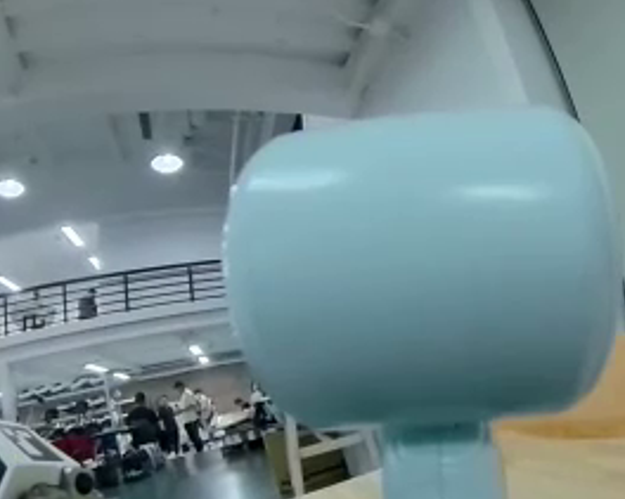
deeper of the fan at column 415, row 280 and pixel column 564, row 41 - pixel column 564, row 41
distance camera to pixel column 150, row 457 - 4650 millimeters
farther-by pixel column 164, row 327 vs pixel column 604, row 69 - 5109 millimeters
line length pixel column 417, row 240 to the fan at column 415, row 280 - 7 millimeters
